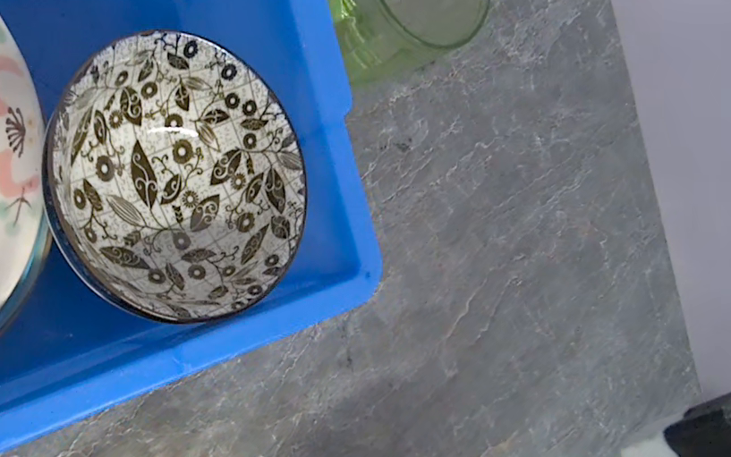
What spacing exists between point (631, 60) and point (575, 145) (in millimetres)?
103

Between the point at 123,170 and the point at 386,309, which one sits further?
the point at 386,309

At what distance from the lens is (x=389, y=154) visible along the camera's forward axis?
0.435 metres

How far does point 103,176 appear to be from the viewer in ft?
0.898

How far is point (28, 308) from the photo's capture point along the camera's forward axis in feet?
0.890

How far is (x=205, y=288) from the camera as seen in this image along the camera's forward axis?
278 mm

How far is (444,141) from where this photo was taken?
46.7 centimetres

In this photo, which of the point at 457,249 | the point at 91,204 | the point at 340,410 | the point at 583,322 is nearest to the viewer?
the point at 91,204

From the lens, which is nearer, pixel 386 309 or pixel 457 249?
pixel 386 309

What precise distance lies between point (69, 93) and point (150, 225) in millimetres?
78

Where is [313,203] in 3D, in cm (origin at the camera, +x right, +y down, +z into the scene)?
(-2.6, -1.0, 29.4)

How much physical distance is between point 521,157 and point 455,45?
0.185 metres

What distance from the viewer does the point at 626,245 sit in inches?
22.88

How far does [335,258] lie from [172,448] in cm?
13.5

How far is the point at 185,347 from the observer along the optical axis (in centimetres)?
22.4

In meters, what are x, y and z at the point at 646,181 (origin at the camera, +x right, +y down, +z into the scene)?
(0.230, -0.030, 0.609)

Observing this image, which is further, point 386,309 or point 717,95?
point 717,95

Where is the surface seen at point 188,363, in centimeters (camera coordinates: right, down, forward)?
(-6.8, 4.9, 22.4)

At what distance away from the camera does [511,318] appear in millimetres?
486

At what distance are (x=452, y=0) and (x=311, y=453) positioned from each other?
0.246 metres

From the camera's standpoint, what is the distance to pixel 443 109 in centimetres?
47.2

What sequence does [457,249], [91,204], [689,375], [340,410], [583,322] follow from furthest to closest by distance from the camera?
1. [689,375]
2. [583,322]
3. [457,249]
4. [340,410]
5. [91,204]

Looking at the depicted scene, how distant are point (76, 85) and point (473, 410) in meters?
0.338
